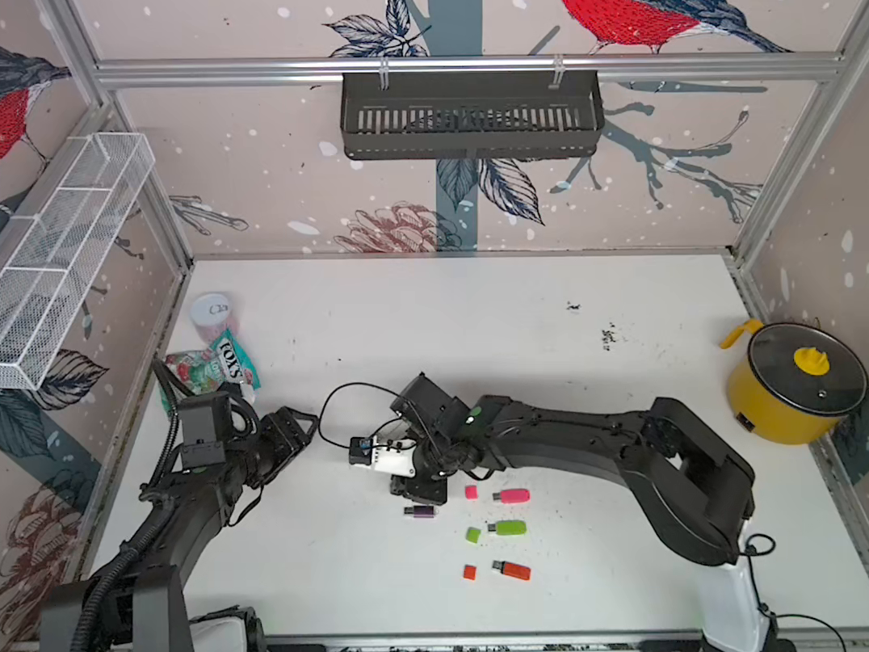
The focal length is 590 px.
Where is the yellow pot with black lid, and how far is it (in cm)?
(792, 383), 92.5 cm
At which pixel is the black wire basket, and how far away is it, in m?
(448, 114), 1.081 m
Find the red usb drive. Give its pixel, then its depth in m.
(501, 565), 0.833 m
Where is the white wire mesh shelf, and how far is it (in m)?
(47, 258), 0.800 m
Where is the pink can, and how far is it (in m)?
(213, 315), 1.075 m
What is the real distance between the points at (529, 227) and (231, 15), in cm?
67.5
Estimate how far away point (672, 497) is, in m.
0.50
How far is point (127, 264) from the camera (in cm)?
109.9
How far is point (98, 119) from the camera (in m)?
0.95
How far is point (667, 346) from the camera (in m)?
1.08
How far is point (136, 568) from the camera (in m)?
0.46
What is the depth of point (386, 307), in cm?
114.8
